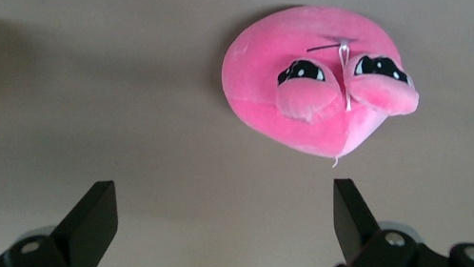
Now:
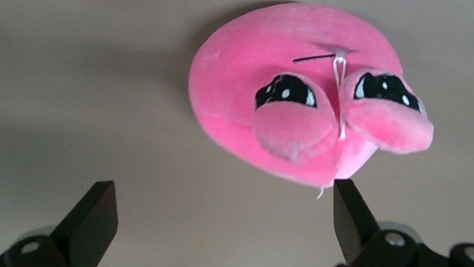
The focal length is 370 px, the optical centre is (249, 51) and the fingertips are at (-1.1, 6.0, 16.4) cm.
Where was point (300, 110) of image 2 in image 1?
[312, 83]
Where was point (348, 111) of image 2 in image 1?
[350, 84]
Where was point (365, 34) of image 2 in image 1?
[365, 28]
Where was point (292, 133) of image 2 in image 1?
[307, 100]
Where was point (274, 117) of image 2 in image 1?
[292, 89]
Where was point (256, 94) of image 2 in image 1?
[278, 77]
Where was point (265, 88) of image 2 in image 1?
[284, 71]
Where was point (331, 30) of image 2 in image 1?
[337, 25]
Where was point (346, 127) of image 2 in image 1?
[351, 100]
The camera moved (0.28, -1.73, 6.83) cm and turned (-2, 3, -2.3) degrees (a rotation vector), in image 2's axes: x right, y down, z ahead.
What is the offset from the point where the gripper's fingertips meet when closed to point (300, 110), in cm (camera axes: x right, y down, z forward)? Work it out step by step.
Same point in image 1: (312, 83)
Lens distortion: small
With the camera's turn undone = (312, 83) rotated by (2, -3, 2.3) degrees = (291, 72)
Disparity in y = 72 − 110 = -38 px
Pixels from centre = 72 − 51 = 21 px
Depth = (focal length × move down − pixels from centre × move ahead) ÷ disparity = (370 × (-1.73) − 21 × 6.83) ÷ (-38) = (-640.1 − 143.43) ÷ (-38) = -783.53 ÷ (-38) = 20.6 cm
Right of the camera = (x − centre x) × depth ÷ focal length = (300 − 249) × 20.6 ÷ 370 = 2.8 cm
Down from the camera = (y − centre y) × depth ÷ focal length = (110 − 51) × 20.6 ÷ 370 = 3.3 cm
From the fingertips = (right, down, depth) − fingertips = (2.8, 3.3, 20.6) − (-1.1, 6.0, 16.4) = (3.9, -2.7, 4.2) cm
Would the fingertips close on that exact spot? no
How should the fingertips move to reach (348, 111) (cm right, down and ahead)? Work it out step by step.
Same point in image 1: (350, 84)
Lens distortion: small
With the camera's turn undone = (350, 84) rotated by (2, -3, 2.3) degrees = (328, 74)
Disparity in y = 74 − 111 = -37 px
Pixels from centre = 74 − 51 = 23 px
Depth = (focal length × move down − pixels from centre × move ahead) ÷ disparity = (370 × (-1.73) − 23 × 6.83) ÷ (-37) = (-640.1 − 157.09) ÷ (-37) = -797.19 ÷ (-37) = 21.5 cm
Right of the camera = (x − centre x) × depth ÷ focal length = (348 − 249) × 21.5 ÷ 370 = 5.8 cm
Down from the camera = (y − centre y) × depth ÷ focal length = (111 − 51) × 21.5 ÷ 370 = 3.5 cm
From the fingertips = (right, down, depth) − fingertips = (5.8, 3.5, 21.5) − (-1.1, 6.0, 16.4) = (6.9, -2.5, 5.1) cm
Would the fingertips close on that exact spot? no
